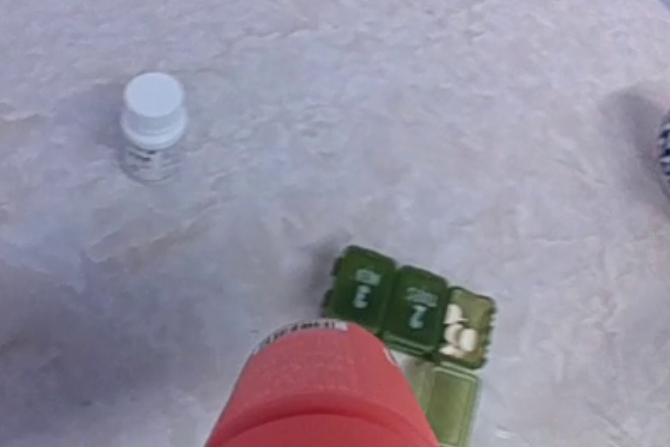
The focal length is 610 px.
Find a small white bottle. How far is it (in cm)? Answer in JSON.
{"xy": [155, 113], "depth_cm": 27.4}
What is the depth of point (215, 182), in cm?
33.3
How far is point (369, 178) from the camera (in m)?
0.357
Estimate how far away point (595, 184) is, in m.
0.403
